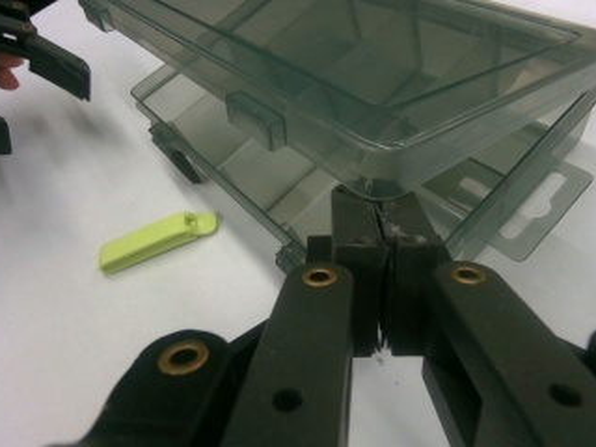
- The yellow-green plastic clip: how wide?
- Around 1.6 centimetres, I'd say.
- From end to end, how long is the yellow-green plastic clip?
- It's about 6.3 centimetres long.
